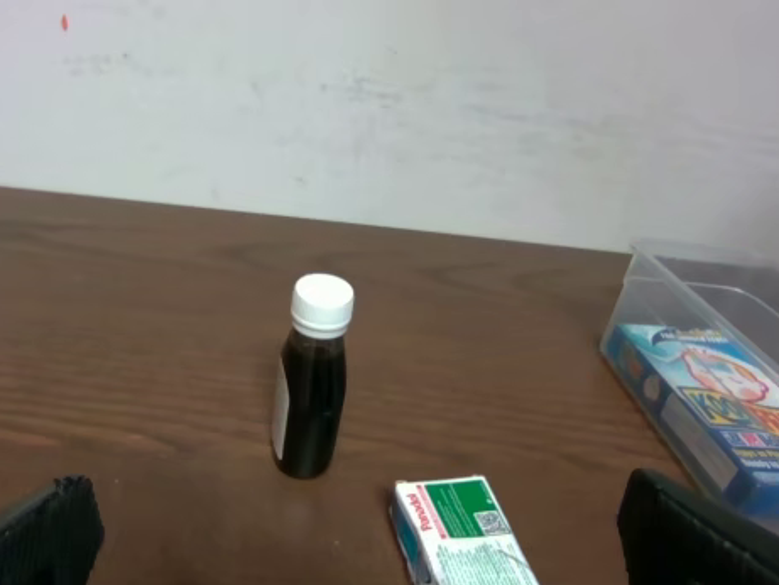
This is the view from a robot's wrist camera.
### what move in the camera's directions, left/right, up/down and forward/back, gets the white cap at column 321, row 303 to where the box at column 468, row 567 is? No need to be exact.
7 cm to the right, 12 cm down and 2 cm back

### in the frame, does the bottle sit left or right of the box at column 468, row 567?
Left

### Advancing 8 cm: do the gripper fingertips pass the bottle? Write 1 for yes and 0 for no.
0

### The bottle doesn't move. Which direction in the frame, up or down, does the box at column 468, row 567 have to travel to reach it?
Up

